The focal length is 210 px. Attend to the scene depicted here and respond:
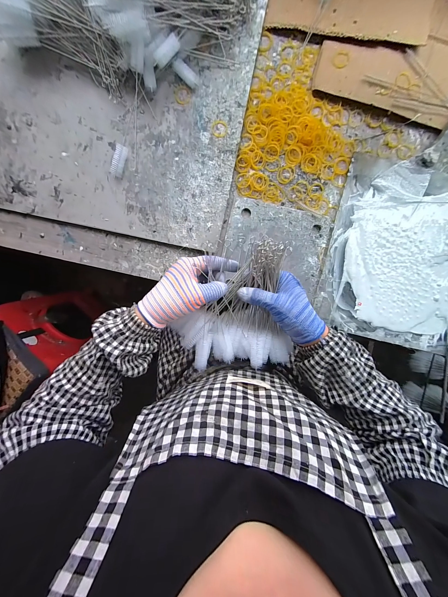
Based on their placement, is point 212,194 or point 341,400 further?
point 212,194

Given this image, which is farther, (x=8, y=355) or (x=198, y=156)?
(x=8, y=355)

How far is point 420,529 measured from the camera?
186mm

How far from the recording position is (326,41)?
380mm

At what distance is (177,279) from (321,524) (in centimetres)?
27.8

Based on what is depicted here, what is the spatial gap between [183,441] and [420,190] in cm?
56.4

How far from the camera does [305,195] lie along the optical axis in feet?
1.35

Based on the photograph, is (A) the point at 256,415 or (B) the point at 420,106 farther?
(B) the point at 420,106

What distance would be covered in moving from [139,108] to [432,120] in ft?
1.74

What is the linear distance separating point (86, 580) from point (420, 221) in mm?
630

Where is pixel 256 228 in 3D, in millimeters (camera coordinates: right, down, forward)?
(62, -135, 415)

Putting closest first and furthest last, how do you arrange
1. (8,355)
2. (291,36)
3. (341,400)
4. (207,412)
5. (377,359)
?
1. (207,412)
2. (341,400)
3. (291,36)
4. (8,355)
5. (377,359)

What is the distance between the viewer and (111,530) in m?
0.17

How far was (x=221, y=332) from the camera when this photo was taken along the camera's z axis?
358mm

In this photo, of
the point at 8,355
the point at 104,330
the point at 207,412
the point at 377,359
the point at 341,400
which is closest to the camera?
the point at 207,412

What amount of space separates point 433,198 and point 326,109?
0.853 feet

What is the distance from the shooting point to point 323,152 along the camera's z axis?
0.40 m

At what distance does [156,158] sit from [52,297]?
741 millimetres

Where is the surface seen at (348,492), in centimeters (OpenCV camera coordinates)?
(11.2, 17.3, 19.2)

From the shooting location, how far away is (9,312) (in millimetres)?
669

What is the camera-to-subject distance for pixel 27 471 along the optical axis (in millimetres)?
231

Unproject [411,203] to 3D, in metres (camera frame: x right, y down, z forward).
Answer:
(0.354, -0.179, 0.404)

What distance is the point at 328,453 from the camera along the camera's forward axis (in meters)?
0.22
